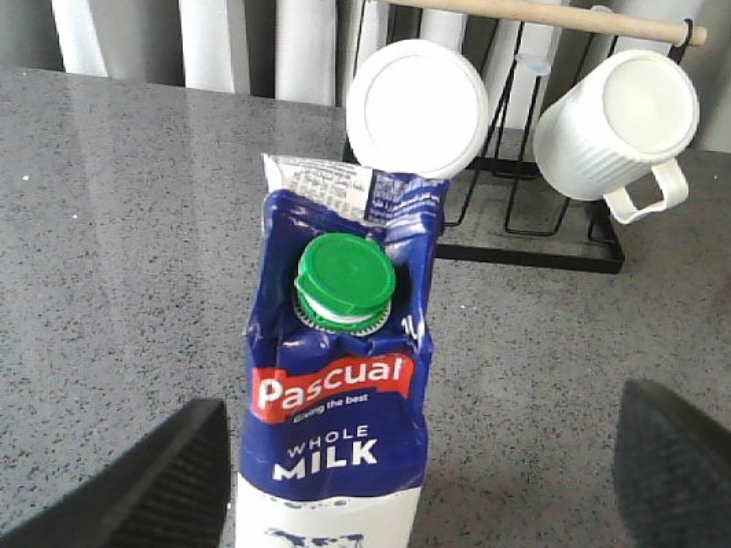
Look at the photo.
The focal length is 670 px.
Q1. Suppose the picture is mirrored top-to-bottom. Is the cup then to the left or right of the round green cap at (x=346, y=278)?
A1. Right

Q2. To keep a tool well away from the cup, on which side of the round green cap at (x=346, y=278) should it wait, right or left in the image?
A2. Left

Q3. Should the robot plan a wider path for the cup than for the round green cap at (x=346, y=278)?
A3. Yes

Q4. If you crop this photo a little at a time from the top edge, which of the cup or the round green cap at (x=346, y=278) gets cut off first?
A4. The cup

Q5. When handing tools across in bottom-to-top image order, which of the cup or the round green cap at (x=346, y=278) passes over last?
A5. The cup

Q6. Suppose the right arm holds the round green cap at (x=346, y=278) and the left arm holds the cup, each across its width. Which arm has its fingers farther apart, right arm or left arm?
A6. Left arm

